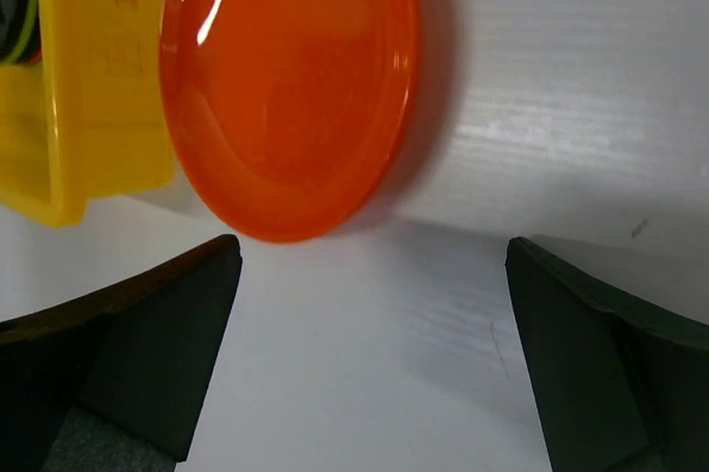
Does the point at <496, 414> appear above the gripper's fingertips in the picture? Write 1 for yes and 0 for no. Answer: 0.
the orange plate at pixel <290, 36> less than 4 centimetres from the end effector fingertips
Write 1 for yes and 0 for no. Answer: 0
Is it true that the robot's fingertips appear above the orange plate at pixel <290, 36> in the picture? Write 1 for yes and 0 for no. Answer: 0.
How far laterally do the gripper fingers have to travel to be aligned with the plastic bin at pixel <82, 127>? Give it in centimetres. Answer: Estimate: 13.8 centimetres left.
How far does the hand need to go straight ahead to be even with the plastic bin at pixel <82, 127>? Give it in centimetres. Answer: The plastic bin at pixel <82, 127>: 7.8 centimetres.
